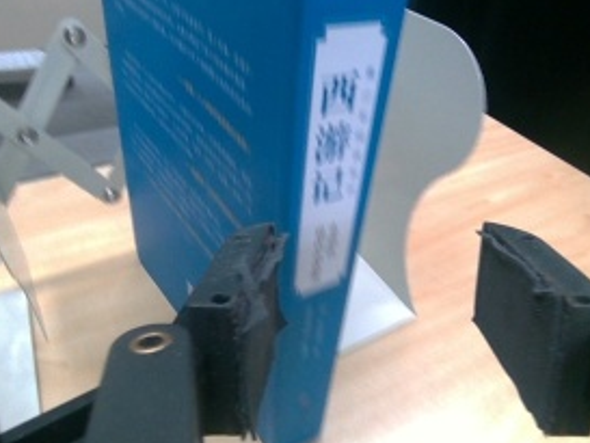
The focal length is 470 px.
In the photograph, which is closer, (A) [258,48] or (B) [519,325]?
(B) [519,325]

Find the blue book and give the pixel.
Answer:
(249, 158)

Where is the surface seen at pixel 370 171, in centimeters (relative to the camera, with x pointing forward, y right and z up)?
(13.7, 2.2, 1.5)

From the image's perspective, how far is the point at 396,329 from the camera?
0.29m

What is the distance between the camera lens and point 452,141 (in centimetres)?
23.6

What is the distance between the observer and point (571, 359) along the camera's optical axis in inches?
2.69

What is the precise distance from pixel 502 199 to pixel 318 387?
29.1 centimetres

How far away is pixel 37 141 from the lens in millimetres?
266

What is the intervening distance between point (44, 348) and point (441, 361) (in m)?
0.23

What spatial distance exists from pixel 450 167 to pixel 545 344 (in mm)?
183

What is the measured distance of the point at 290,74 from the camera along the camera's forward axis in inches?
4.46

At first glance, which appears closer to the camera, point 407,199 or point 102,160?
point 407,199

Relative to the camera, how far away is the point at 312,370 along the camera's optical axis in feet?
0.62

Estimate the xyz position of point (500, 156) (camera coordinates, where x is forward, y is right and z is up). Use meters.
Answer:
(0.473, 0.213, 0.067)

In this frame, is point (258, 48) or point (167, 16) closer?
point (258, 48)

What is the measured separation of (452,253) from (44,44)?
1332 millimetres

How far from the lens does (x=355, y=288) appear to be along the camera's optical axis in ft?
1.04

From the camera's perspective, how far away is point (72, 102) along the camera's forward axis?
1756 mm
